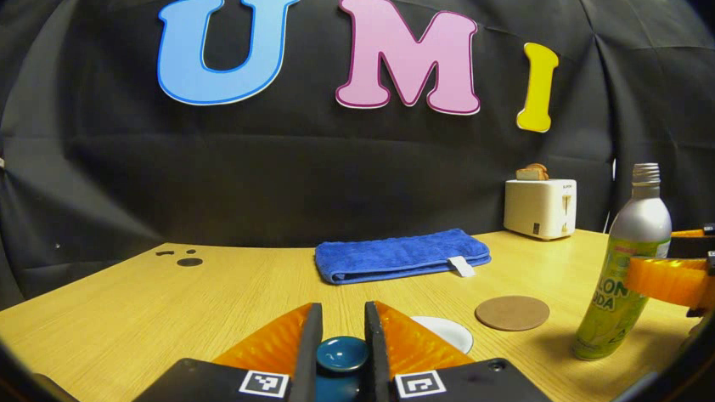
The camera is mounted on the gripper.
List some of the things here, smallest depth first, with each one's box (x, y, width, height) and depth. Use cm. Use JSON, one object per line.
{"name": "white plate", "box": [411, 316, 62, 38], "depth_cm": 17.1}
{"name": "brown round coaster", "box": [475, 296, 74, 35], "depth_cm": 24.7}
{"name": "blue towel", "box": [315, 229, 176, 56], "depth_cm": 46.2}
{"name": "white toaster", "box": [504, 179, 73, 61], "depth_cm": 52.2}
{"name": "yellow letter I", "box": [516, 42, 43, 91], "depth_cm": 62.7}

